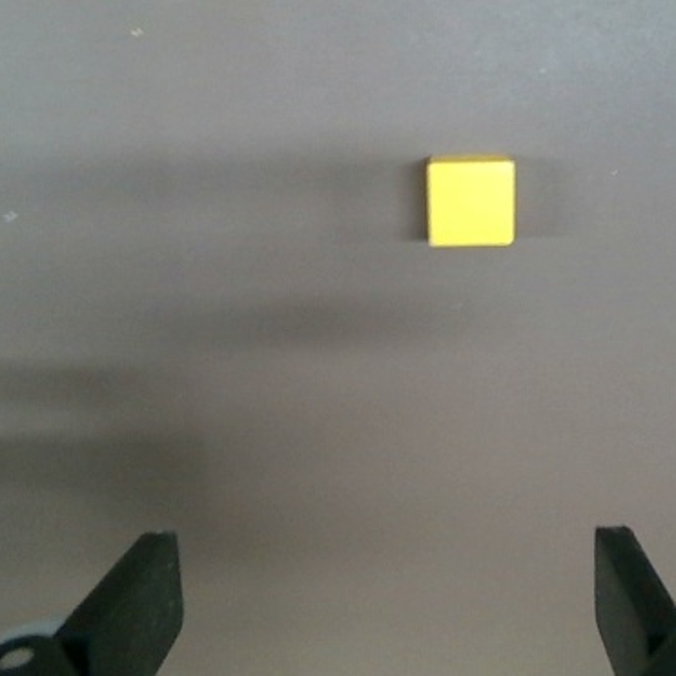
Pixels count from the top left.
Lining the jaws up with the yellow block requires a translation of three centimetres right and nine centimetres up.
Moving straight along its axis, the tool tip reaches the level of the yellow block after twenty-eight centimetres.
